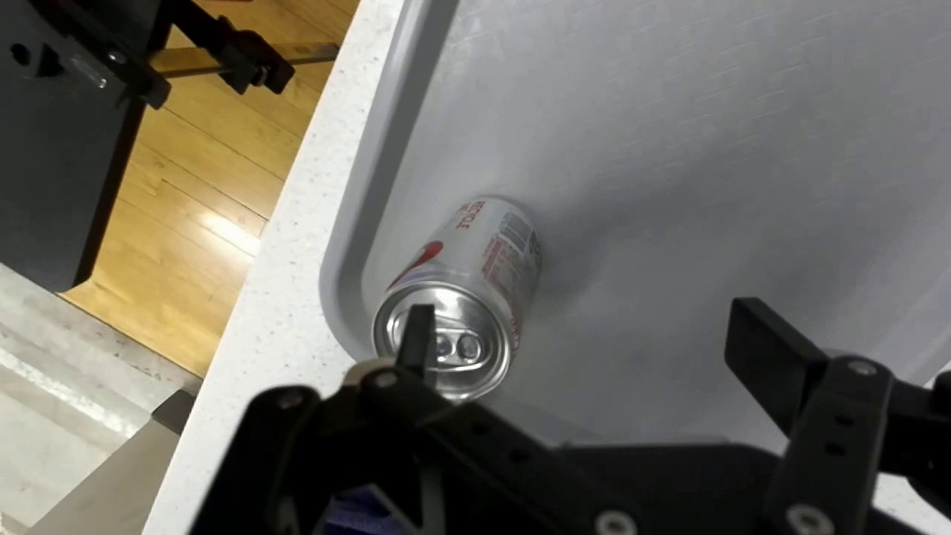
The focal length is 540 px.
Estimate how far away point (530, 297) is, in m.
0.240
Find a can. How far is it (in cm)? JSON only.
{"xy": [476, 259], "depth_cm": 21.4}
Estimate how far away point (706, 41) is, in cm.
24.1
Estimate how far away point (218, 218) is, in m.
1.377
